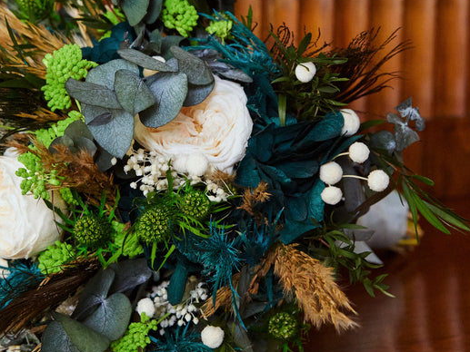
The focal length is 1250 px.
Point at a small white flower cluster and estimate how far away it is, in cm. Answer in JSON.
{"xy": [162, 171], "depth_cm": 66.8}
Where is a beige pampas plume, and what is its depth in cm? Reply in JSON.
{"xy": [313, 288], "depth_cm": 64.6}
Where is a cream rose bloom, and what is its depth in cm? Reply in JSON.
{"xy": [204, 131], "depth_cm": 66.0}
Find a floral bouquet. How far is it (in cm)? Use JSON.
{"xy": [130, 167], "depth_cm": 66.4}
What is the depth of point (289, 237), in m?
0.66
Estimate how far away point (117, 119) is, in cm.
64.4
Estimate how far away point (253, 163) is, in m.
0.67
